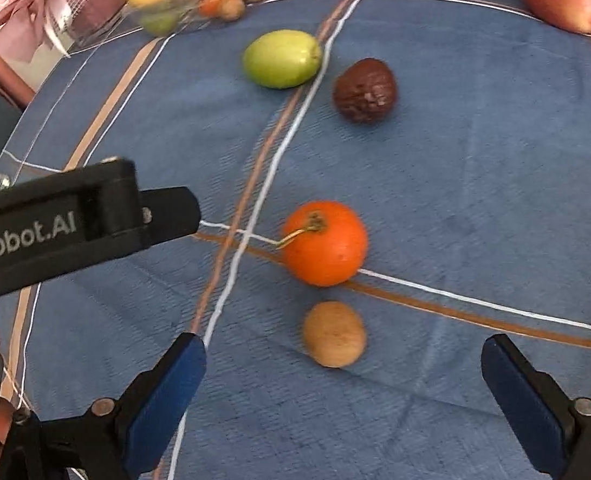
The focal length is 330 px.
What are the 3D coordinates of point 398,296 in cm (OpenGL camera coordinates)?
(4.3, -2.4, -13.3)

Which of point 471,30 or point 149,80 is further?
point 149,80

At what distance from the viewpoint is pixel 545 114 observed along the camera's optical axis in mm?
130

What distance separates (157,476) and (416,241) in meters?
0.185

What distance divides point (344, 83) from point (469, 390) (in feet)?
0.501

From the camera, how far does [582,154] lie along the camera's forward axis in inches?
4.58

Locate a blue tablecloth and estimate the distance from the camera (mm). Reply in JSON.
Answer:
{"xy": [478, 194], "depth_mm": 133}

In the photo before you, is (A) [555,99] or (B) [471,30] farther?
(B) [471,30]

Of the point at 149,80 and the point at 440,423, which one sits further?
the point at 149,80

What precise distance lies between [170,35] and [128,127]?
12.8 cm

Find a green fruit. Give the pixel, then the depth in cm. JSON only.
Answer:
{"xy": [282, 59], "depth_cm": 17.4}

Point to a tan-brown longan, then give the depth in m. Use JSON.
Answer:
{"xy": [335, 333], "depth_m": 0.120}

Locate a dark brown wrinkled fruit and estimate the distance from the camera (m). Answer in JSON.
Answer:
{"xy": [365, 90], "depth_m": 0.146}

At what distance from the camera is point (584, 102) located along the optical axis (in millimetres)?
121

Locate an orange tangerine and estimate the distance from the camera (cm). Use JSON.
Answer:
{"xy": [324, 242], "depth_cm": 12.4}

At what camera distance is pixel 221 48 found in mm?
240

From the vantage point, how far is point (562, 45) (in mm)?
138

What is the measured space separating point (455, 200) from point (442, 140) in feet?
0.109

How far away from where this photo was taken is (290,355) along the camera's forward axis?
139 millimetres

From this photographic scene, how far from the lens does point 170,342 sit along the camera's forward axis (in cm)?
16.3

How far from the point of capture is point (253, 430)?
13.3 cm

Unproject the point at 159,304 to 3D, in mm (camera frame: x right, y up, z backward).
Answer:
(-77, -35, -173)
